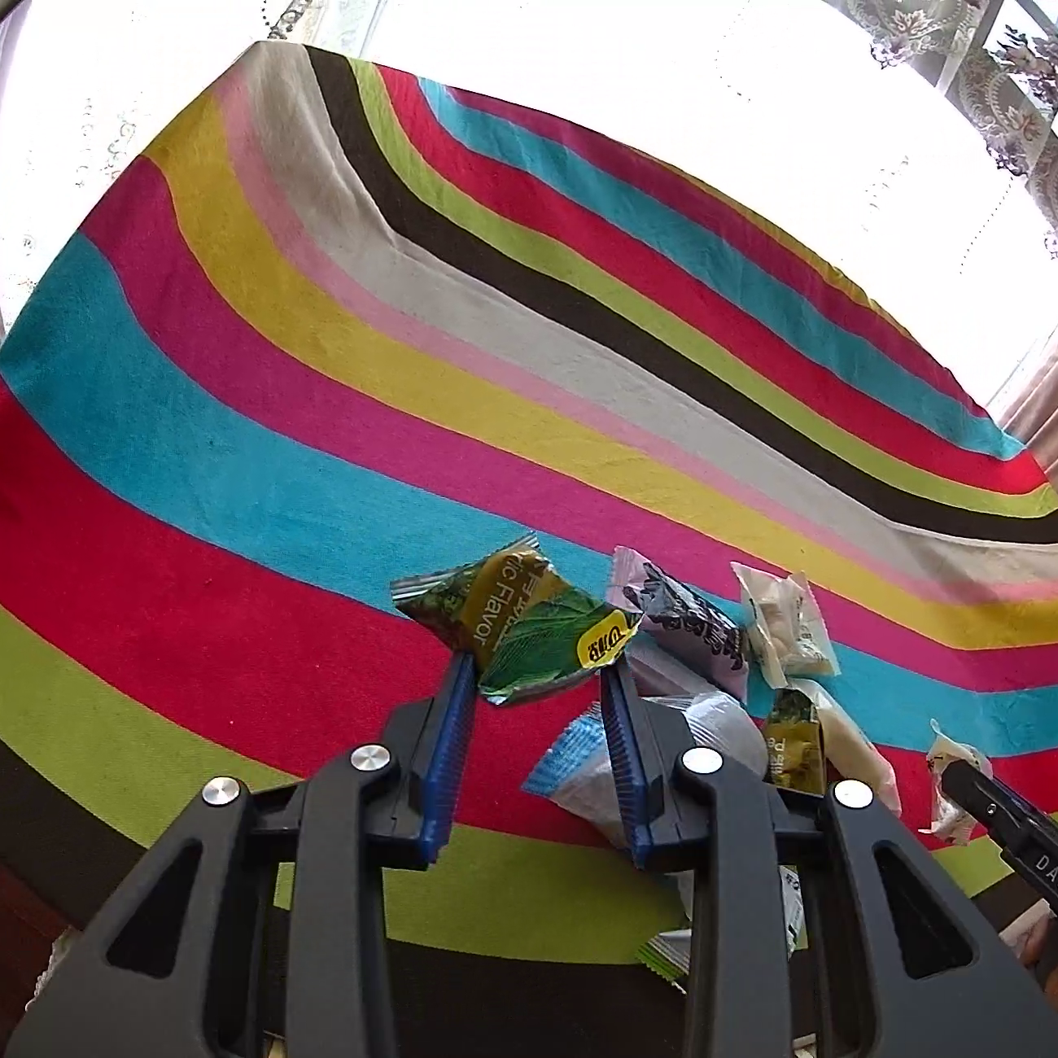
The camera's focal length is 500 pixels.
[request] 4.4 cm of clearance, enough for the cake packet at (683, 622)? True or false?
[reply] true
[request] Which lies at the greater depth: the cake packet at (683, 622) or the striped cloth at (375, 325)?
[reply] striped cloth
